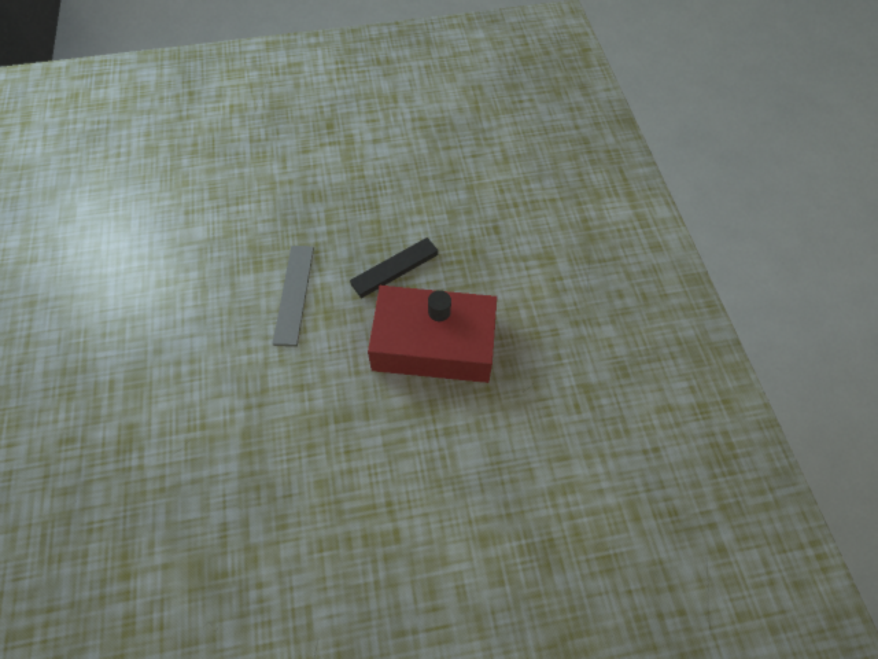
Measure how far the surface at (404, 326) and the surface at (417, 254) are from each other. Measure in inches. 3 in.
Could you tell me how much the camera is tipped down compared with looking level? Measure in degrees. 61°.
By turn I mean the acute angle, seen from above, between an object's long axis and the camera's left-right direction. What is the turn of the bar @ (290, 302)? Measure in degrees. 87°.
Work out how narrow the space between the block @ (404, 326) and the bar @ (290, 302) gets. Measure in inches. 2 in.
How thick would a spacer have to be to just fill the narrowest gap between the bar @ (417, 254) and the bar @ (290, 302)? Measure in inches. 1 in.
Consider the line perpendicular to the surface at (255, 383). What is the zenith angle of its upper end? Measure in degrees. 0°.
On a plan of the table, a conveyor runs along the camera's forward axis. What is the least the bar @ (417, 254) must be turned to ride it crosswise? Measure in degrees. 35°.
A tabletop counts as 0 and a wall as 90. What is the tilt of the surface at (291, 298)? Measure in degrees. 0°.
